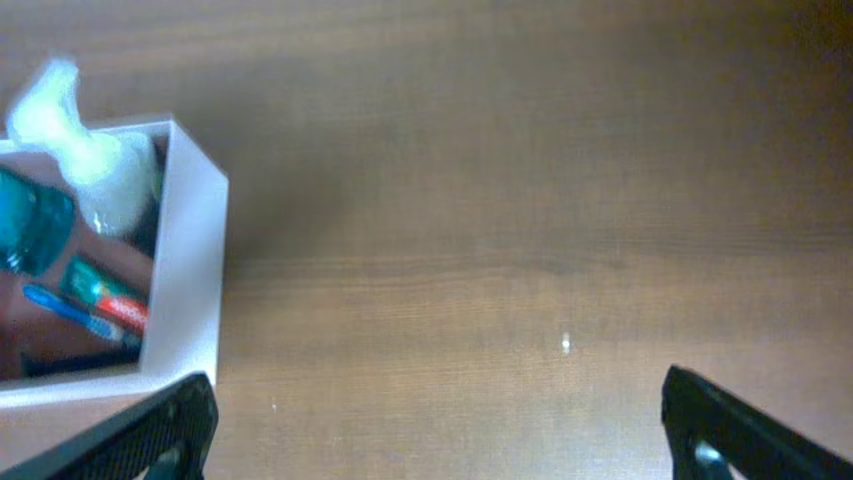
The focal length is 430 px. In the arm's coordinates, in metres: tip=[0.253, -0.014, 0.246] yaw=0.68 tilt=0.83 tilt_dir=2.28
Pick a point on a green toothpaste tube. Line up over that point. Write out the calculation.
Green toothpaste tube: pixel (89, 286)
Where the gripper would land: (436, 413)
Gap right in the image ≈ -0.296 m
Gap up in the image ≈ 0.099 m
Image right, in the arm's axes = (cos(yaw), sin(yaw)) = (cos(0.68), sin(0.68)) = (0.778, 0.629)
Image up, in the arm's axes = (-sin(yaw), cos(yaw)) = (-0.629, 0.778)
Move = gap right × image right + gap up × image up = -0.296 × (0.778, 0.629) + 0.099 × (-0.629, 0.778) = (-0.293, -0.109) m
New position = tip + move = (0.253, -0.014) + (-0.293, -0.109) = (-0.040, -0.123) m
Length of the move = √((-0.293)² + (-0.109)²) = 0.313 m
Lined up already (within 0.02 m)? 0.313 ≥ 0.02, so no
